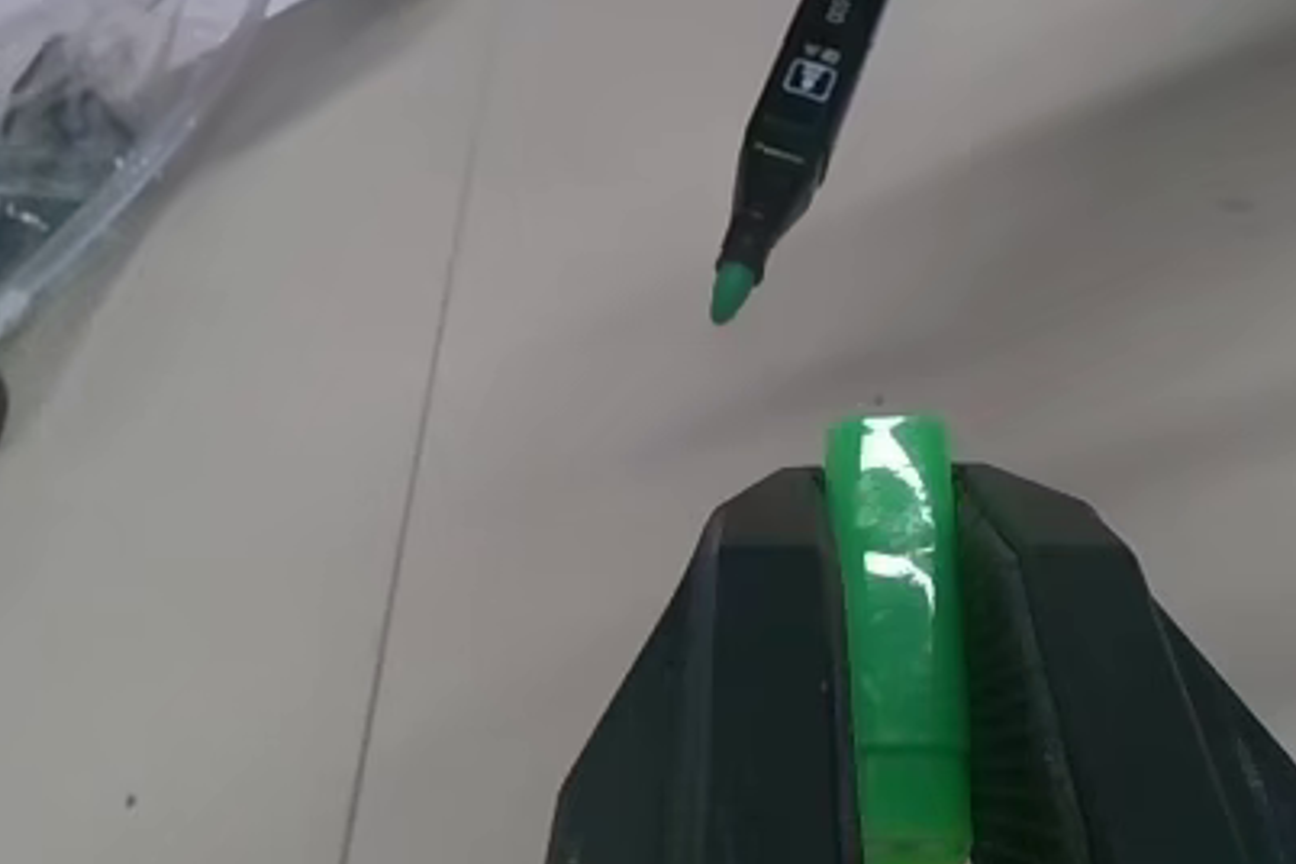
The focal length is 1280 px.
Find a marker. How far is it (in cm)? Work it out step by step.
Location: (810, 88)
Edge pixels: (792, 22), (868, 49)
Size in the image = √((868 − 792)² + (49 − 22)²) = 81 px
True size ≈ 1.1 cm
Distance from the camera = focal length × true size / size in the image = 1280 × 1.1 / 81 = 17.4 cm
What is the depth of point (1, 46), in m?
0.577
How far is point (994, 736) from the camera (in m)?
0.077
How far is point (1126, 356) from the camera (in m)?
0.238
